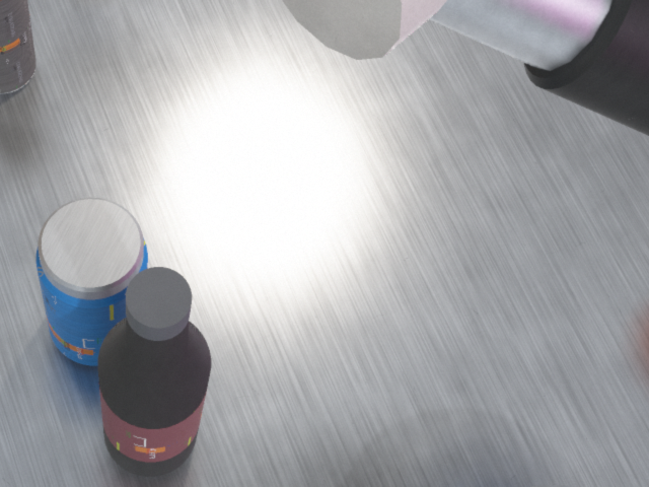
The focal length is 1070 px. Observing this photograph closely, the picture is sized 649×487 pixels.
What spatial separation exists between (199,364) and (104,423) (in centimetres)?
10.7

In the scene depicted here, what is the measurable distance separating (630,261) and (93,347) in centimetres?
39.8

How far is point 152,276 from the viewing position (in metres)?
0.49

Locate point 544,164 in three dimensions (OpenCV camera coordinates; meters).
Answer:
(0.167, -0.060, 0.826)

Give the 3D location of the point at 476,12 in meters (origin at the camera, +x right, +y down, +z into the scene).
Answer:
(0.048, -0.073, 0.340)

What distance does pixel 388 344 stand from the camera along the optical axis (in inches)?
29.24

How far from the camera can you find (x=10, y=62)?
2.433 ft

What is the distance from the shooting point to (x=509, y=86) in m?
0.85

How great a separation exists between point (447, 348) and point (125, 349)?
288 mm

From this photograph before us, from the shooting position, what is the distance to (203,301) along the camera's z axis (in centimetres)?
73.3

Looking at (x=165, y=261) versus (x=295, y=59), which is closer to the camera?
(x=165, y=261)

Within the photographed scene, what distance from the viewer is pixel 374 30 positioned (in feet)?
1.07

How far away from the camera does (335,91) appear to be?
2.700ft

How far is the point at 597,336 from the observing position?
77.1 centimetres

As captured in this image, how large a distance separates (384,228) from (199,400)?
0.834 feet

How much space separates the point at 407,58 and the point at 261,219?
187 mm

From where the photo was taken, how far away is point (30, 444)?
0.67 metres

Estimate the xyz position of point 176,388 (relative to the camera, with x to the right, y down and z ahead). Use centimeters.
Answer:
(-7.5, 7.3, 54.3)

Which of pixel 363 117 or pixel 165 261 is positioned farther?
pixel 363 117

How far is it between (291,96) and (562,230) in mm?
226
